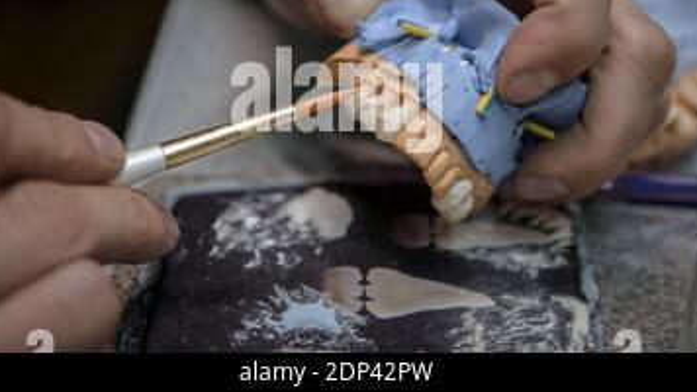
(1) Looking at this photo, what's the depth of the blue modeling putty at column 464, row 69? In centimeters, please.
Solution: Roughly 40 centimetres
(2) I need the actual distance from the paintbrush at column 218, row 138 to the blue modeling putty at column 464, row 69, not the on-screen one. In centimeters, please.
Solution: Roughly 7 centimetres
(3) Depth check: is the surface at column 73, row 300 in front of the surface at column 363, row 98 from the camera's point of view? Yes or no?
Solution: Yes
(4) Range to the paintbrush at column 218, row 138? In centimeters, please.
Solution: Roughly 40 centimetres
